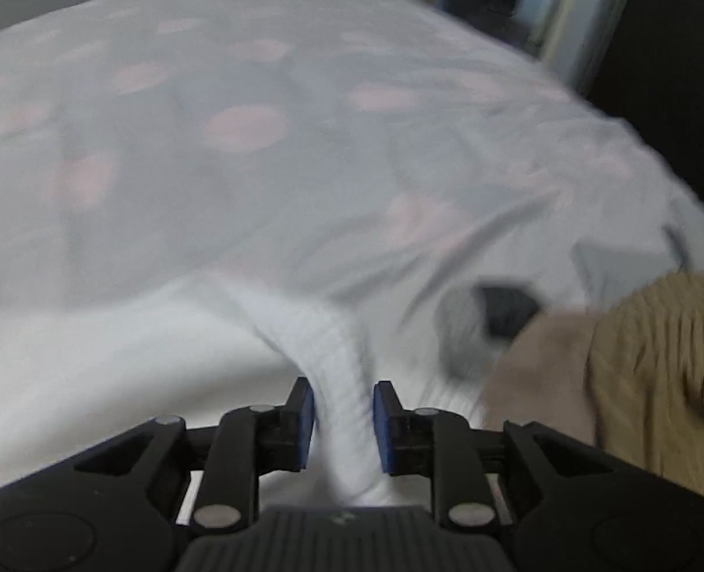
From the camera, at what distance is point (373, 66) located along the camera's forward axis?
451mm

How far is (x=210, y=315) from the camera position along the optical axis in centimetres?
22.6

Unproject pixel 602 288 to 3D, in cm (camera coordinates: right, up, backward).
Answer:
(18.8, -0.1, -28.8)

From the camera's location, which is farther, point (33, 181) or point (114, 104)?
point (114, 104)

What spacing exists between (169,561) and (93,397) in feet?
0.586

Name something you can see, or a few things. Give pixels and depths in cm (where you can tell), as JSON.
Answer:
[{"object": "tan striped garment", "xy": [701, 362], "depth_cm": 17.5}, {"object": "white garment", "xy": [340, 362]}]

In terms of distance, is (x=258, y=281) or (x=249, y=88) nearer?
(x=258, y=281)

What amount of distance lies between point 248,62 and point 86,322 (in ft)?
1.122

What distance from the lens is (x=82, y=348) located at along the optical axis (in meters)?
0.203

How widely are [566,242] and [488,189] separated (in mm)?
76

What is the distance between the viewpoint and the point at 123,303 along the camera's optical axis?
224 millimetres

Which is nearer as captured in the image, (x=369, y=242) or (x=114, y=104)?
(x=369, y=242)

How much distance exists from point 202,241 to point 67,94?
0.961 feet

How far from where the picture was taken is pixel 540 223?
0.320 m

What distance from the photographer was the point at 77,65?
40.6 centimetres

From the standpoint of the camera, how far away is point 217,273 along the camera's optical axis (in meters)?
0.247

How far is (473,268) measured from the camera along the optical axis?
27.7cm

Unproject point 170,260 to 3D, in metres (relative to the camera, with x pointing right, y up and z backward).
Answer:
(-0.109, 0.016, -0.247)
